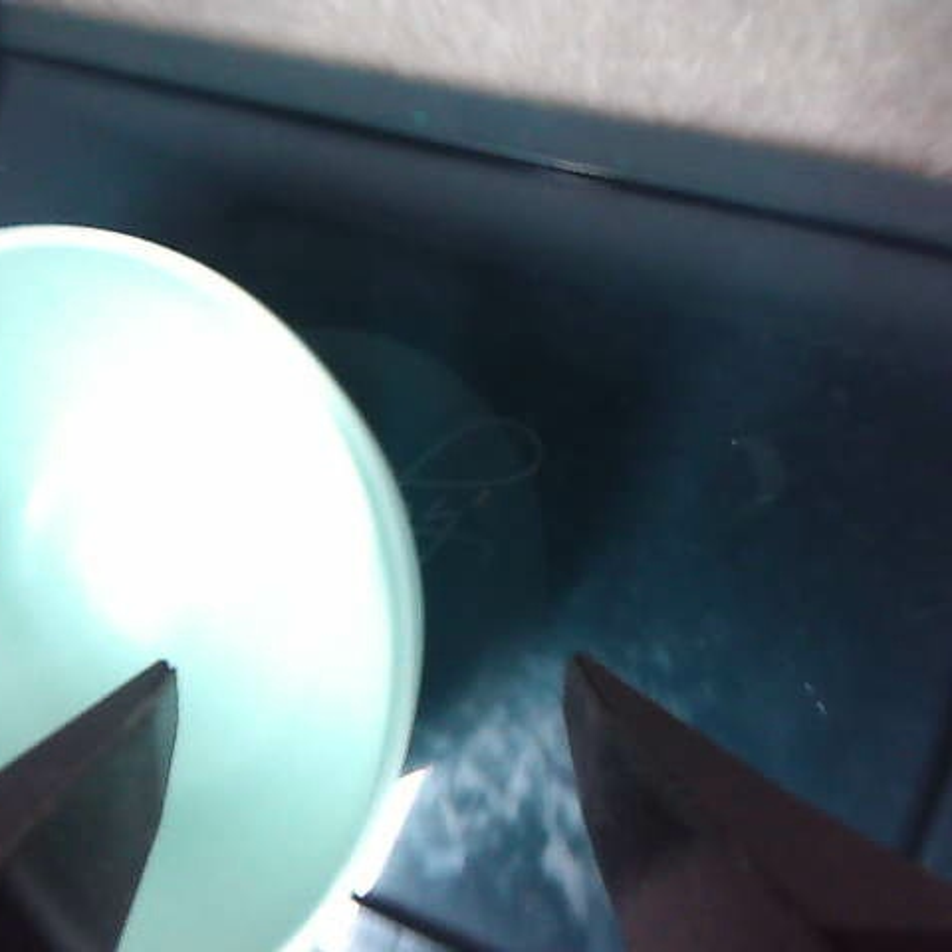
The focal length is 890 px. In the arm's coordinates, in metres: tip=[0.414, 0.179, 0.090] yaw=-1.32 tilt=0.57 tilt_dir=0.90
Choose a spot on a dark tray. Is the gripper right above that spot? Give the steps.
Dark tray: pixel (665, 371)
Spot straight below the gripper: (374, 688)
Error right in the picture: about 0.037 m
Error up in the picture: about 0.050 m
Picture right, in the arm's axes = (cos(yaw), sin(yaw)) = (cos(-1.32), sin(-1.32)) = (0.248, -0.969)
Picture up, in the arm's axes = (-sin(yaw), cos(yaw)) = (0.969, 0.248)
Move = error right * picture right + error up * picture up = 0.037 * (0.248, -0.969) + 0.050 * (0.969, 0.248) = (0.058, -0.023) m
Target = tip + move = (0.414, 0.179) + (0.058, -0.023) = (0.472, 0.156) m
Distance to move = sqrt(0.058^2 + (-0.023)^2) = 0.062 m
Lined up (within 0.02 m)? 0.062 >= 0.02, so no
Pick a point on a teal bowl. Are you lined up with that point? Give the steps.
Teal bowl: pixel (54, 465)
Spot straight below the gripper: (374, 688)
Error right in the picture: about -0.081 m
Error up in the picture: about 0.035 m
Picture right, in the arm's axes = (cos(yaw), sin(yaw)) = (cos(-1.32), sin(-1.32)) = (0.248, -0.969)
Picture up, in the arm's axes = (-sin(yaw), cos(yaw)) = (0.969, 0.248)
Move = error right * picture right + error up * picture up = -0.081 * (0.248, -0.969) + 0.035 * (0.969, 0.248) = (0.014, 0.087) m
Target = tip + move = (0.414, 0.179) + (0.014, 0.087) = (0.428, 0.266) m
Distance to move = sqrt(0.014^2 + 0.087^2) = 0.088 m
Lined up (within 0.02 m)? 0.088 >= 0.02, so no
